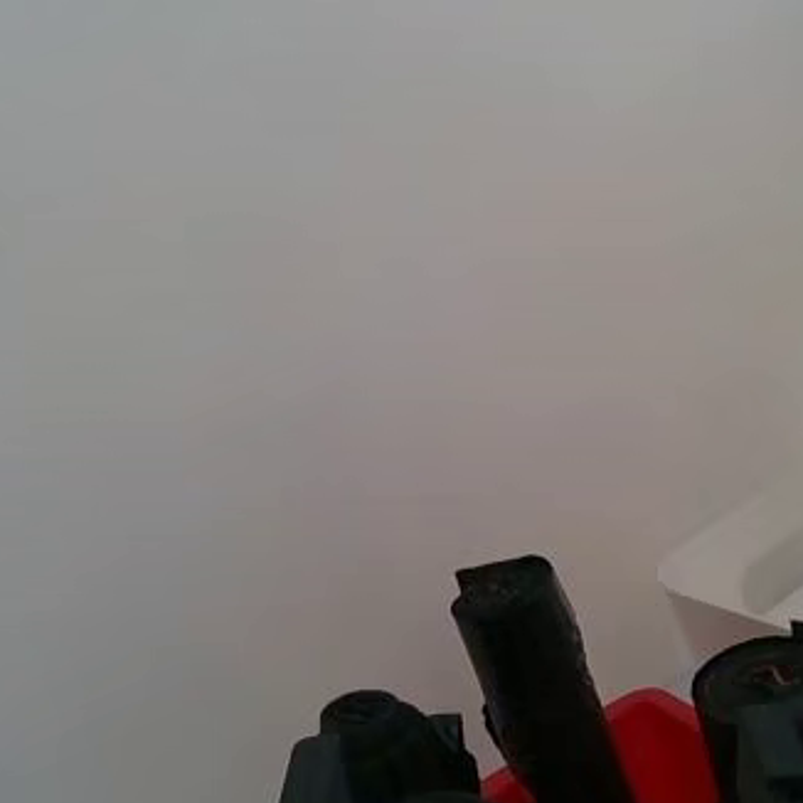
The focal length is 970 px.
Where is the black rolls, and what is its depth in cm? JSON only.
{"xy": [548, 747], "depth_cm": 37.9}
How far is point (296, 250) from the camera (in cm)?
44.5
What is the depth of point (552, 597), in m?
0.375
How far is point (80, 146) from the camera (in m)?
0.398
